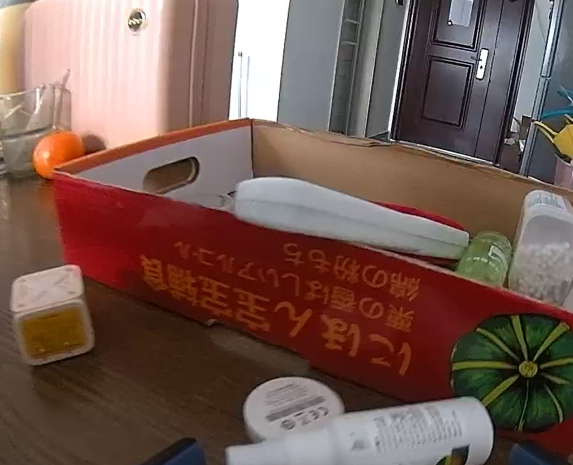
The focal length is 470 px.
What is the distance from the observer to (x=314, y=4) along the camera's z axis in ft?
9.24

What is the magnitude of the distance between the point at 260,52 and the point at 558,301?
2.76 metres

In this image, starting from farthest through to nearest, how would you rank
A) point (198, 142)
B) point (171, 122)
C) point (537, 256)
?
point (171, 122)
point (198, 142)
point (537, 256)

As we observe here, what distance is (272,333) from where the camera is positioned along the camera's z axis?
0.721 feet

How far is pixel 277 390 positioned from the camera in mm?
189

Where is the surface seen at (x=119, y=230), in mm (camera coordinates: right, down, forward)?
(-92, -4, 251)

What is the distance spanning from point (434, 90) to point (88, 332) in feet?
15.29

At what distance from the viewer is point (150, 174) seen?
0.36 metres

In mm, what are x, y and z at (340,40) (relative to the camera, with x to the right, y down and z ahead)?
(360, -1503, 3417)

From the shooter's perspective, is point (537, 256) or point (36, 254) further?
point (36, 254)

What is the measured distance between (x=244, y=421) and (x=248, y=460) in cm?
3.5

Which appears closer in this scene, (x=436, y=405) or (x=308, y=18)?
(x=436, y=405)

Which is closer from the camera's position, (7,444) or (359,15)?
(7,444)

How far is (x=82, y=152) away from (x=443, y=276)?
0.48m

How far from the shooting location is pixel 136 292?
266mm

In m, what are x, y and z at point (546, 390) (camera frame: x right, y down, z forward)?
(0.100, 0.058, 0.154)

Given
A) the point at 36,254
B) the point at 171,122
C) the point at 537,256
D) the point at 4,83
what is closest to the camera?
the point at 537,256

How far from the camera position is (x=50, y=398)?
190 millimetres

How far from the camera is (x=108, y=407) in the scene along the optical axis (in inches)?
7.36

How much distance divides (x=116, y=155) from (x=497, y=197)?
0.29m

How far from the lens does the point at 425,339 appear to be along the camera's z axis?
0.579ft

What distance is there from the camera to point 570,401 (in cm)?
15.0

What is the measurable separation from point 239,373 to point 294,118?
9.780 feet
